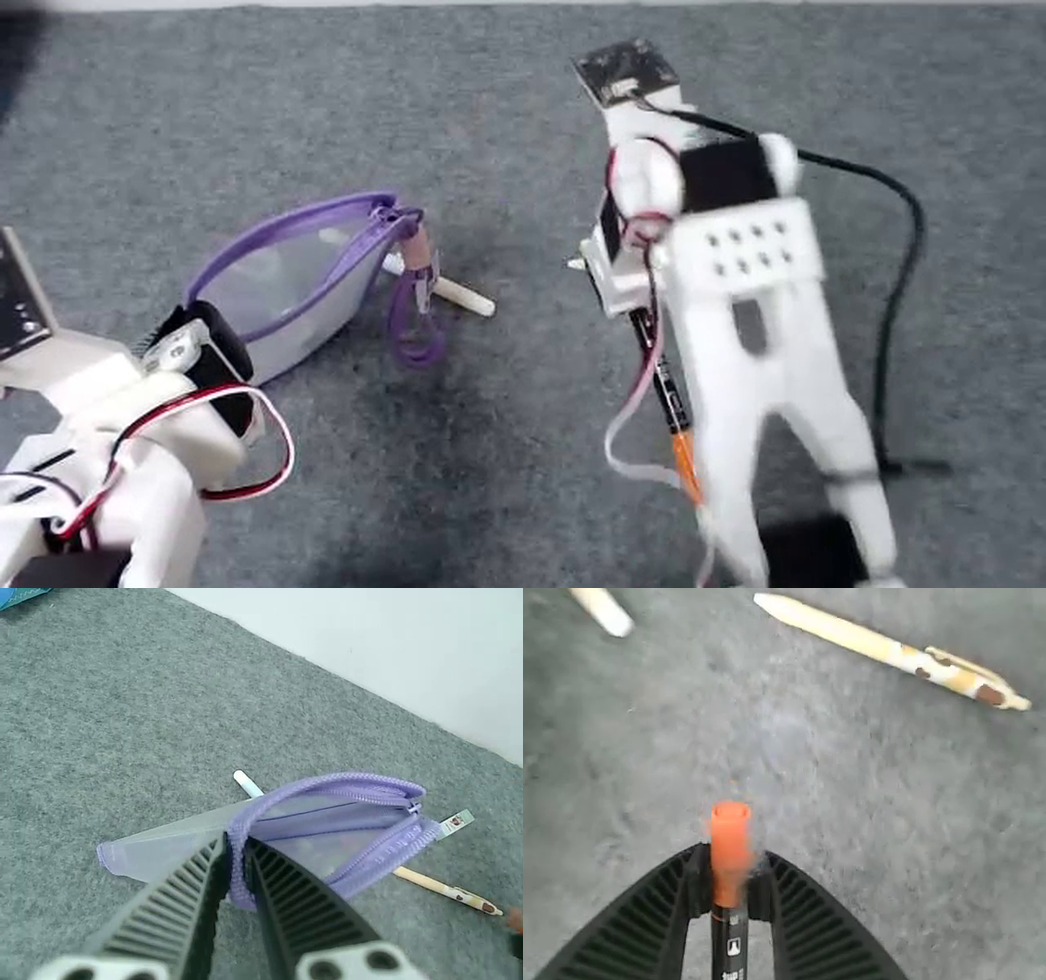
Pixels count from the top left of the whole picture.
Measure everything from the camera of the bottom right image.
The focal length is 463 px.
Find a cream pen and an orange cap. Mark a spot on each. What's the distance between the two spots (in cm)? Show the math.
Cream pen: at (888, 647), depth ≈ 22.3 cm
Orange cap: at (731, 837), depth ≈ 12.0 cm
Gap across the image ≈ 10.5 cm
Depth gap = 22.3 - 12.0 = 10.3 cm
Straight-line distance = √(gap across the image² + depth gap²) = √(10.5² + 10.3²) = 14.7 cm
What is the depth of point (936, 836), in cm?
25.3
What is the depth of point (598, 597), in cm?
21.8
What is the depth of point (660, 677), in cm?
23.0
